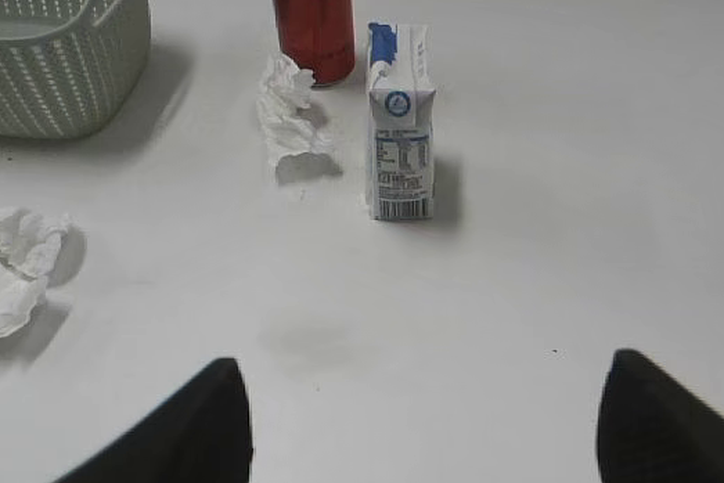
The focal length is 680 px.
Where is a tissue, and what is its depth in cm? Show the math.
Pixel: (284, 89)
Edges: (258, 115), (309, 101)
Apparent size = √((309 - 258)² + (115 - 101)²) = 53 px
Real size ≈ 3.7 cm
Depth = focal length · real size / apparent size = 680 · 3.7 / 53 = 47.5 cm
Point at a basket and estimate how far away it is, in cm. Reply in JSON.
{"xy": [96, 40], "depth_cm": 43.1}
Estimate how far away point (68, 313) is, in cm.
39.1
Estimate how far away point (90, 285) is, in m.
0.402
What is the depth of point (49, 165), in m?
0.460
